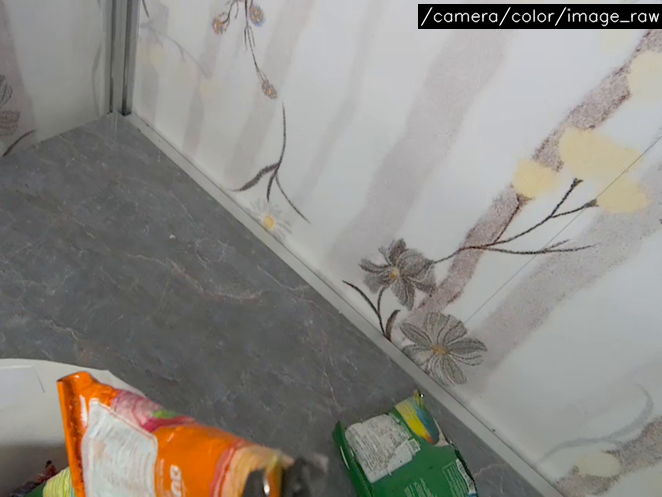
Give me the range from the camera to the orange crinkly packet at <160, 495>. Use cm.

About 11.7 centimeters

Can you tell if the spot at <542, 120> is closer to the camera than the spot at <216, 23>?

Yes

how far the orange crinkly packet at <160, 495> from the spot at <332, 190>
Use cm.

About 51.1 centimeters

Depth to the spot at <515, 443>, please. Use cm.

About 64.1 centimeters

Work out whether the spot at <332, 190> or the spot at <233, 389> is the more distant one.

The spot at <332, 190>

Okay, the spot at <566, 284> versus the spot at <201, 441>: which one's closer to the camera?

The spot at <201, 441>

